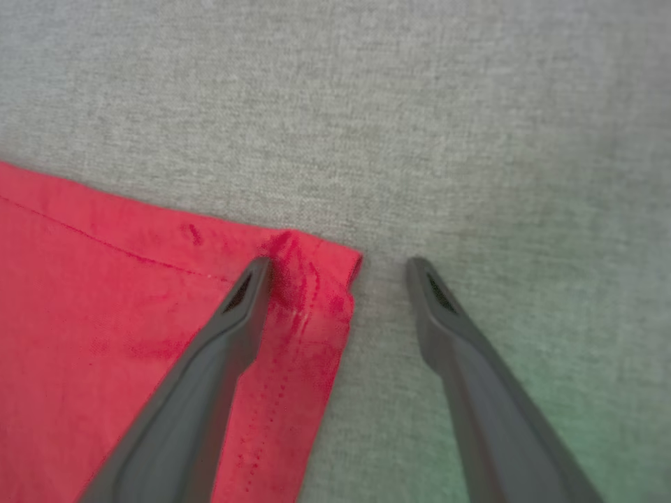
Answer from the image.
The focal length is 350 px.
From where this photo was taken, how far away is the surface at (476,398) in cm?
6.8 centimeters
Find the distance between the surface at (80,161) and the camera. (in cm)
11.8 centimeters
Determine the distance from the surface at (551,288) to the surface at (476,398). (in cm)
3.6 centimeters
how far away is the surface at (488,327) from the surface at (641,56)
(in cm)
8.0 centimeters
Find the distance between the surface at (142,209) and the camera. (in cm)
10.9 centimeters
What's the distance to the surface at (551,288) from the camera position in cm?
8.4 centimeters
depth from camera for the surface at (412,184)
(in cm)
9.3 centimeters
